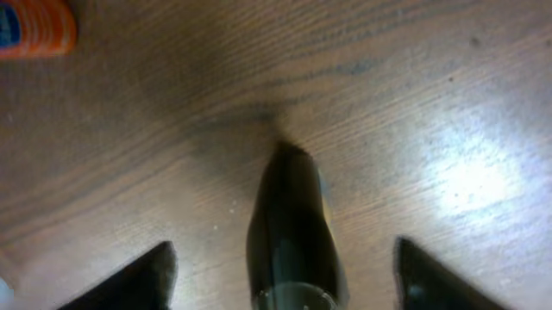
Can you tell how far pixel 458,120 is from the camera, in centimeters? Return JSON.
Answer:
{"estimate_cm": 13.9}
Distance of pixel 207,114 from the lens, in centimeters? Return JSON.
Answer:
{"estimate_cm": 14.8}
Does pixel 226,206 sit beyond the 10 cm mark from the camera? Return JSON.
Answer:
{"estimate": true}
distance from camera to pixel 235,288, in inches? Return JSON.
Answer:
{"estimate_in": 7.7}
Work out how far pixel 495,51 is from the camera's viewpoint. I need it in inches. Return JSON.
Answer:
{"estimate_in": 5.0}
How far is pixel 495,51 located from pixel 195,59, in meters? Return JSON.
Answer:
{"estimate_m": 0.140}
